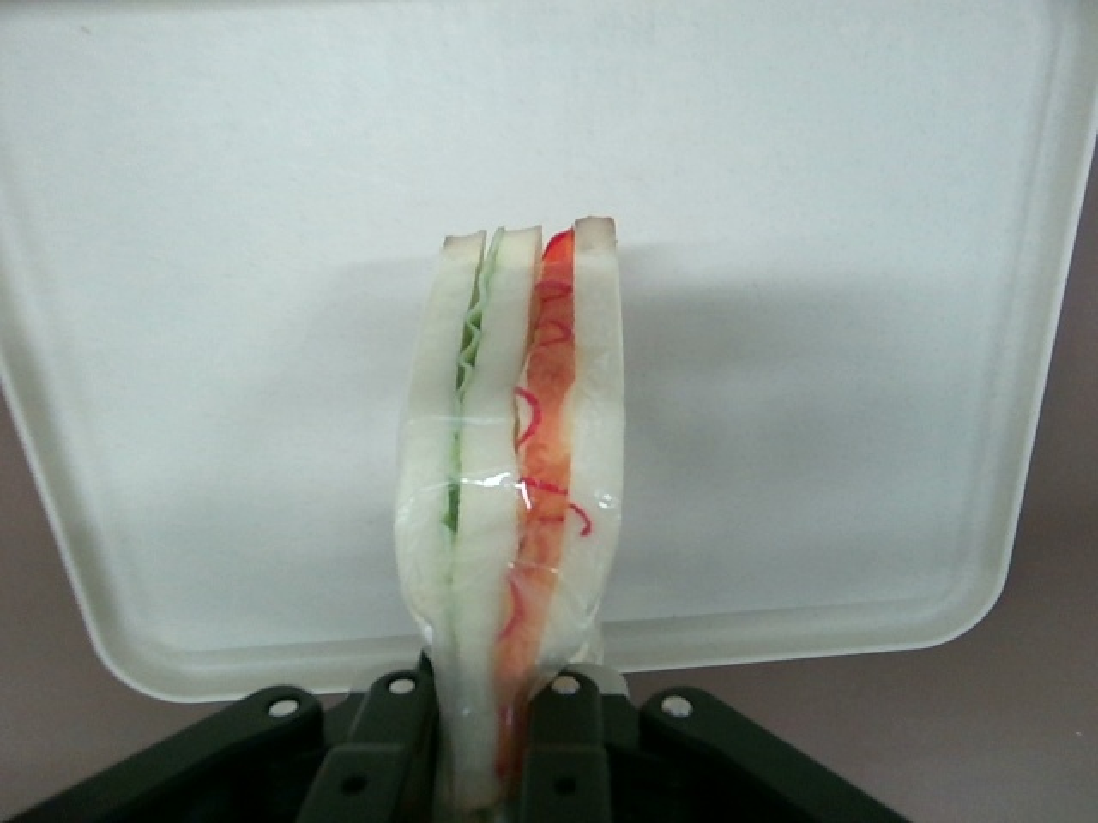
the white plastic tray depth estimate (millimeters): 236
